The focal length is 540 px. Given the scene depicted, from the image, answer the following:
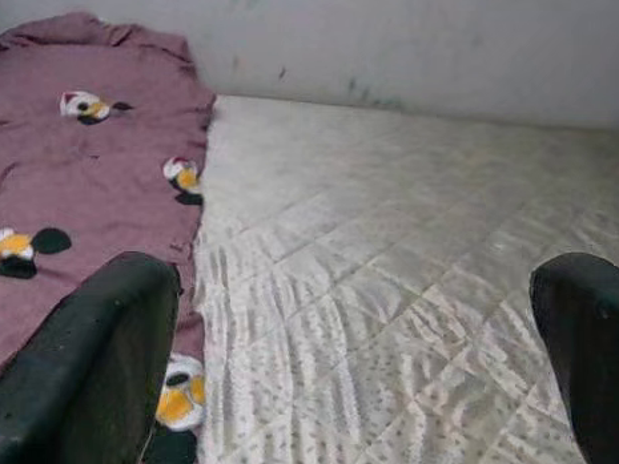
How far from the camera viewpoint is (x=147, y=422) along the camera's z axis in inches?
3.49

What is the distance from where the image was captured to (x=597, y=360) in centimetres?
8.2

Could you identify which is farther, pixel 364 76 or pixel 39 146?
pixel 364 76

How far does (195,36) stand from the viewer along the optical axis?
1.292m

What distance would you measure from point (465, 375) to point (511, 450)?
0.104m

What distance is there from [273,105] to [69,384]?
1308mm

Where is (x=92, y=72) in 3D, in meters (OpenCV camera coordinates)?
(-0.446, -0.327, 1.123)

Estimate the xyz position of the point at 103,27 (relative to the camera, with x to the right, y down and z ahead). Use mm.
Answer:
(-460, -456, 1219)

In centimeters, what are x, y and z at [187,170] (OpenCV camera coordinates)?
(-20.2, -10.0, 89.8)

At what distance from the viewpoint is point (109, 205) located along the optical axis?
810 millimetres

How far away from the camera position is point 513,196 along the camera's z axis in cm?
109.3

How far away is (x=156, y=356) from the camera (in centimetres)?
9.1

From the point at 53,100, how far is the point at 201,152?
0.300 meters

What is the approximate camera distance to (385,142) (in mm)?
1238

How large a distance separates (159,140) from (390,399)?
0.646 metres

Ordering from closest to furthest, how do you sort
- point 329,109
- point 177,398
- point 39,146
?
point 177,398
point 39,146
point 329,109

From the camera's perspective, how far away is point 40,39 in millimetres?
1173

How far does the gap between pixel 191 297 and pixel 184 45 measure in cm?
80.2

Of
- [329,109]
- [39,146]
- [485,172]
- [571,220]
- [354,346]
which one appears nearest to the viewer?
[354,346]

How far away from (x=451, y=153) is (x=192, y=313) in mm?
812

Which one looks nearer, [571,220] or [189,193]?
[189,193]

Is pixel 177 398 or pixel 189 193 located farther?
pixel 189 193

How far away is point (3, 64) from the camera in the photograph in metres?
1.086
